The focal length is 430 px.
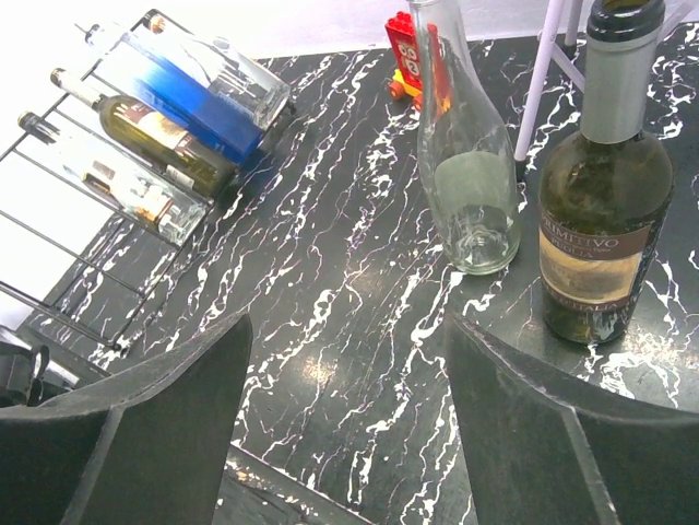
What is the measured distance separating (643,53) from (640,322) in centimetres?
27.5

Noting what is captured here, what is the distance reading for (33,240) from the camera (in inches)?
30.06

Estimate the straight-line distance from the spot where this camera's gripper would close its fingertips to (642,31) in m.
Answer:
0.175

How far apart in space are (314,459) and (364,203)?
1.075ft

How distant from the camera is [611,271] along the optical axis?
28.2 centimetres

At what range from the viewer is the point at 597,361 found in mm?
375

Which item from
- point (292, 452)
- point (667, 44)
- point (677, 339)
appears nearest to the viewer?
point (677, 339)

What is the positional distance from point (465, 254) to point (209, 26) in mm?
872

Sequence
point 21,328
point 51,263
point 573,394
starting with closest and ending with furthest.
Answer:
point 573,394 → point 21,328 → point 51,263

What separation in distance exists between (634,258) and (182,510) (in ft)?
0.953

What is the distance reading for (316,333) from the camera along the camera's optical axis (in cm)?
49.9

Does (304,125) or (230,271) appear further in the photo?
(304,125)

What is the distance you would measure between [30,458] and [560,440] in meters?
0.074

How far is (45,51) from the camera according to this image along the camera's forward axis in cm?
72.7

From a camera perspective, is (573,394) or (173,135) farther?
(173,135)

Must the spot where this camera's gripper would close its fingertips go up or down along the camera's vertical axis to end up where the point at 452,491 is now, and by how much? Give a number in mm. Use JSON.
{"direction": "down", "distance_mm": 171}

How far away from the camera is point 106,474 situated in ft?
0.198

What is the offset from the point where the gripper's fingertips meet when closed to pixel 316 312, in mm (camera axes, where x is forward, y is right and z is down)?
(367, -39, 35)

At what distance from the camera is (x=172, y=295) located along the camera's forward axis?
2.057ft

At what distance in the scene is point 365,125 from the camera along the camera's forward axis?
686 millimetres

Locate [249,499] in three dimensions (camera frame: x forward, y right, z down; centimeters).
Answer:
(42.3, -10.0, 23.1)

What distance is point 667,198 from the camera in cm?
24.5

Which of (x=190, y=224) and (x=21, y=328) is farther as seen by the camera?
(x=21, y=328)

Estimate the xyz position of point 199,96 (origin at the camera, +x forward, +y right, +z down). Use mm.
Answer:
(678, -240, -271)

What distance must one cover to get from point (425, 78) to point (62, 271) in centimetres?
79.7

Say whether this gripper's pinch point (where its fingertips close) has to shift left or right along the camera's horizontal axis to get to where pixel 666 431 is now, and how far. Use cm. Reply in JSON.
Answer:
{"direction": "right", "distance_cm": 3.6}

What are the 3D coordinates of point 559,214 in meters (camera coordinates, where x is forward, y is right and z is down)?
(0.267, 0.132, -0.033)
